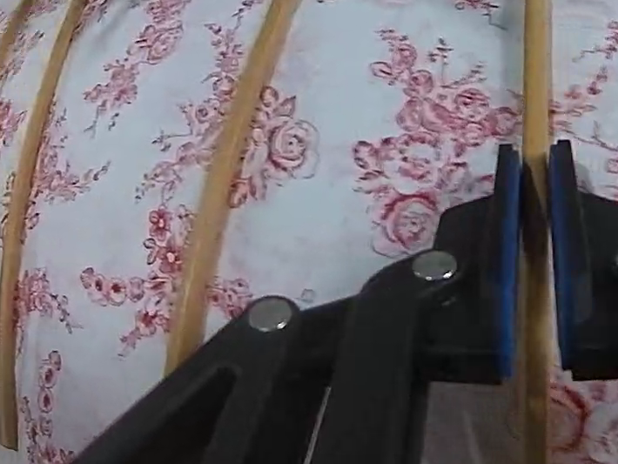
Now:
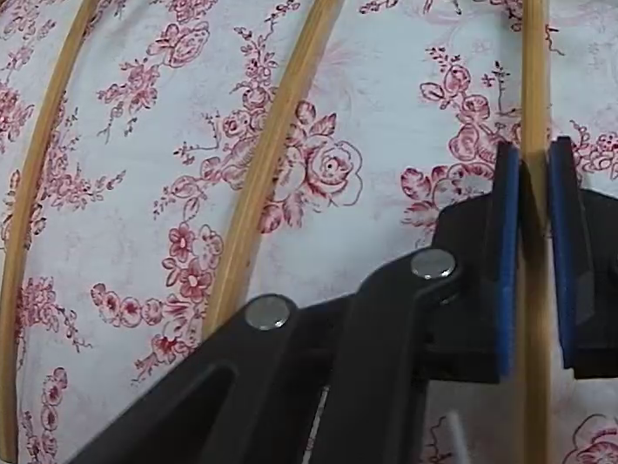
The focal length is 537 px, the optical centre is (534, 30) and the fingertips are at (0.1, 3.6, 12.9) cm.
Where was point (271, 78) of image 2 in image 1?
[238, 67]
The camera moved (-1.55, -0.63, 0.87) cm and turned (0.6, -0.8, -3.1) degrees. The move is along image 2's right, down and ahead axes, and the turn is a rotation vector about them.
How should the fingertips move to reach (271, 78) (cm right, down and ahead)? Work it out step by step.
Match in image 1: (238, 67)
Lens distortion: too large to triangulate
Estimated depth ≈ 15.6 cm
Right of the camera ≈ -8.4 cm
Down from the camera ≈ 1.5 cm
From the fingertips = (right, down, depth) - fingertips = (-8.4, 1.5, 15.6) - (0.1, 3.6, 12.9) = (-8.5, -2.1, 2.7) cm
If I closed now, would that point be between the fingertips? no
